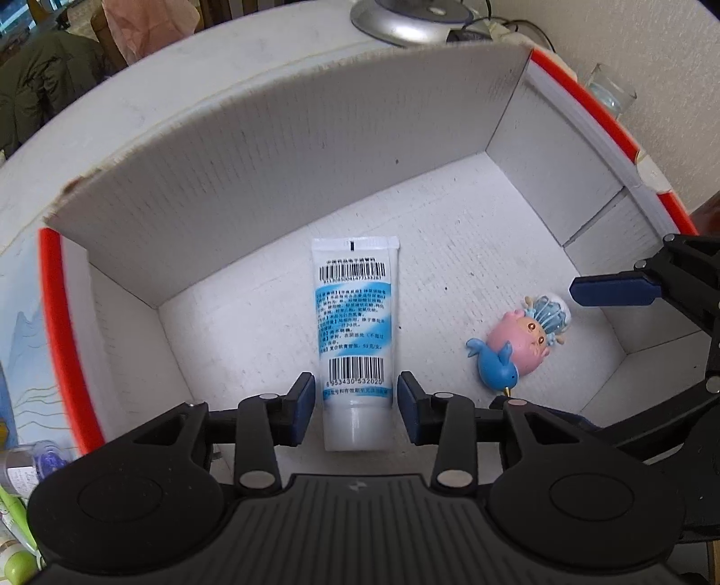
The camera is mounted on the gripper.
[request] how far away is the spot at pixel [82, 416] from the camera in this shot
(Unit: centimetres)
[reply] 7.3 cm
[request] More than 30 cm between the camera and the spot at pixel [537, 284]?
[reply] nope
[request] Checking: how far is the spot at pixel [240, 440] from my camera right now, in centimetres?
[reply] 7.7 cm
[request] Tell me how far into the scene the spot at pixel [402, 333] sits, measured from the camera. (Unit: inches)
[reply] 7.7 in
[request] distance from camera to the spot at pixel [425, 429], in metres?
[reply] 0.104 m
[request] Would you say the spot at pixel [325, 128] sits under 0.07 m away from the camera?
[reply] nope
